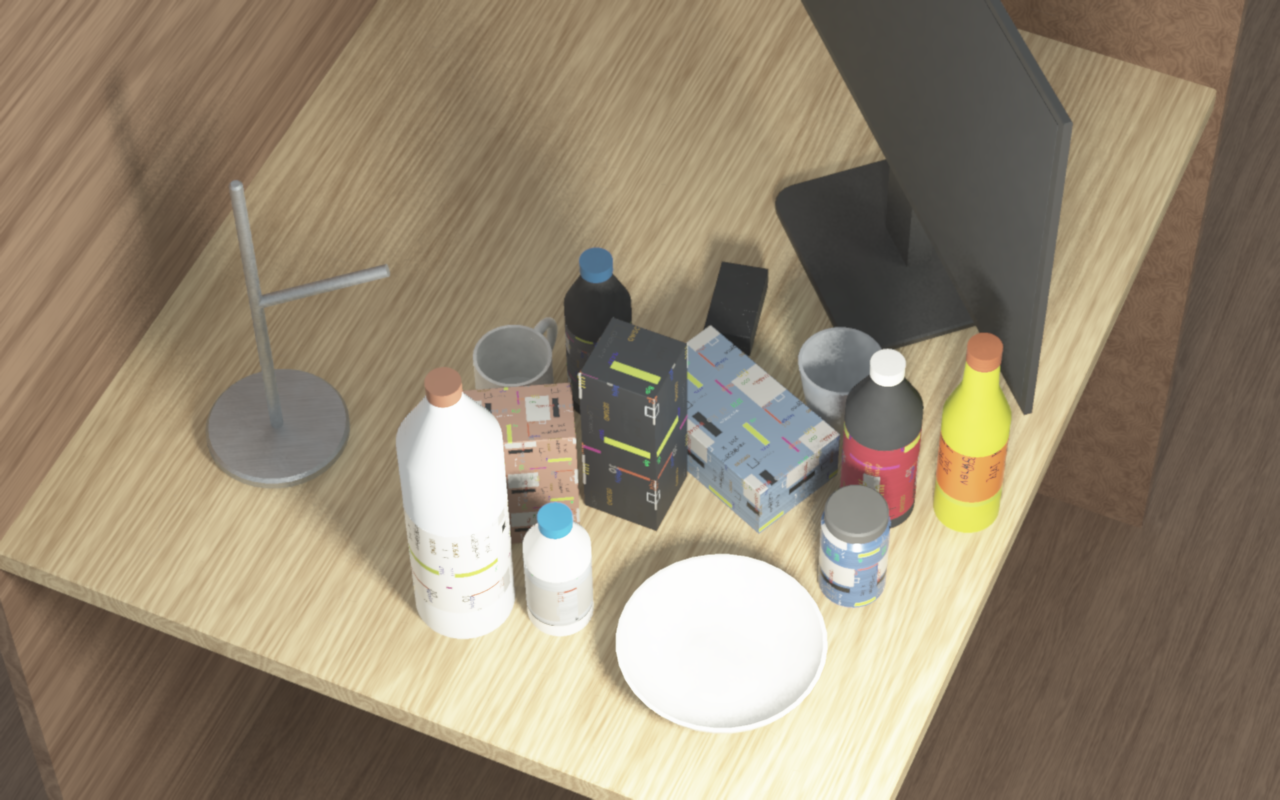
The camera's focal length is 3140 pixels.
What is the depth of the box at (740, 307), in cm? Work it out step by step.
Real span ≈ 4.7 cm
Endpoints: (711, 300), (760, 312)
Apparent span = √((760 - 711)² + (312 - 300)²) = 50 px
Distance = focal length · real span / apparent span = 3140 · 4.7 / 50 = 295.2 cm
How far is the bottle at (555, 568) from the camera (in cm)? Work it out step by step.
Real span ≈ 5.7 cm
Endpoints: (524, 570), (591, 567)
Apparent span = √((591 - 524)² + (570 - 567)²) = 67 px
Distance = focal length · real span / apparent span = 3140 · 5.7 / 67 = 267.1 cm
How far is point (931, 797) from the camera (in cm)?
351.7
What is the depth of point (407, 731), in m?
3.579
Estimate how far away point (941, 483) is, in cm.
278.2
